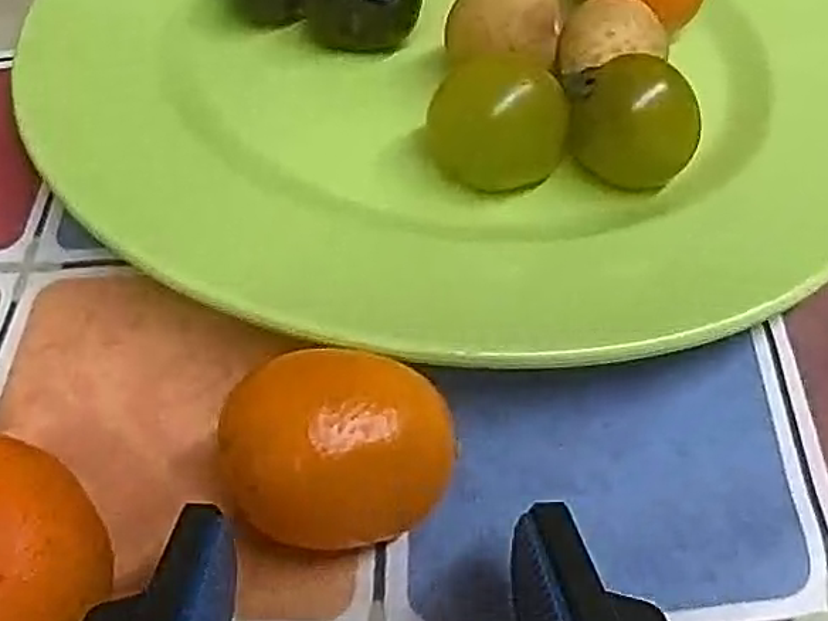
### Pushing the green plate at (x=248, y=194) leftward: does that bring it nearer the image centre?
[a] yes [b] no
b

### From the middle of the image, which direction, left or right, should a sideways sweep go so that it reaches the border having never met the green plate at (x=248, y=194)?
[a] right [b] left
a

